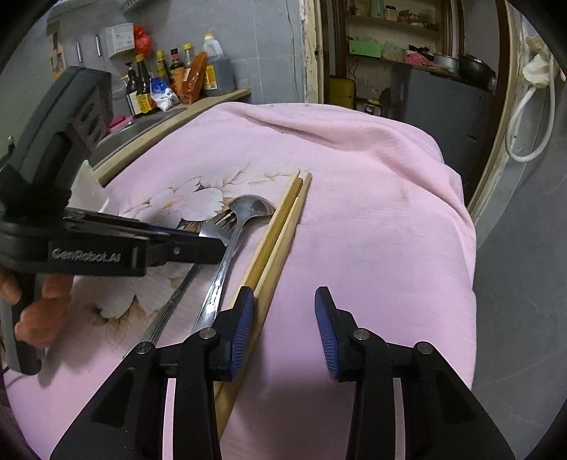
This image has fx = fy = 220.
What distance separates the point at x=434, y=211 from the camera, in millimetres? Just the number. 161
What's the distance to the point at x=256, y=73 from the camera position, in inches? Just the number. 23.7
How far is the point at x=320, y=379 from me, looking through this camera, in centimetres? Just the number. 9.4
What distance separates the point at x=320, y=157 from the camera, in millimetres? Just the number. 240
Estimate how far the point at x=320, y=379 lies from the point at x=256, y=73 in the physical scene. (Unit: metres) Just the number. 0.826
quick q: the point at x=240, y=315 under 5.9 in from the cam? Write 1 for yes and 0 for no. 1
